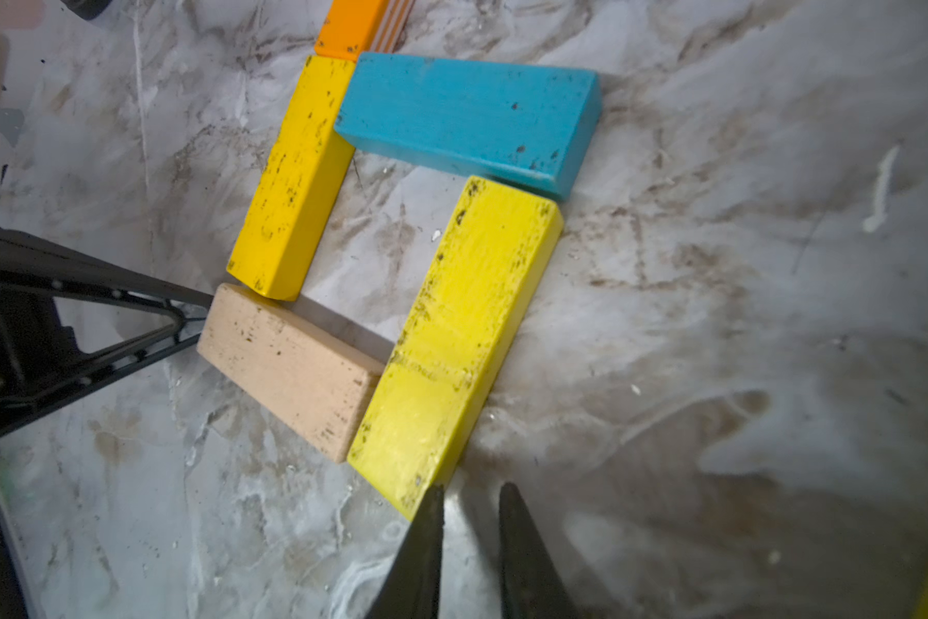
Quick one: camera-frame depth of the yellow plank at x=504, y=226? Roughly 9.4 centimeters from the viewpoint.
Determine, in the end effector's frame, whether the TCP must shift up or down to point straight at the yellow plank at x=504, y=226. Move up.
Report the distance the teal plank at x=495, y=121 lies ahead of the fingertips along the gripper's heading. Estimated 4.9 centimeters.
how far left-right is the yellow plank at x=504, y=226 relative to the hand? 0.8 centimeters right, approximately.
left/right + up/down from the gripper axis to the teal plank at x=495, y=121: Move 0.6 centimeters right and 8.8 centimeters up.
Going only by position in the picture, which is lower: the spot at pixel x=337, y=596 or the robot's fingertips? In the picture, the spot at pixel x=337, y=596 appears lower than the robot's fingertips.
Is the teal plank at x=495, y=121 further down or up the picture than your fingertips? The teal plank at x=495, y=121 is further up in the picture.
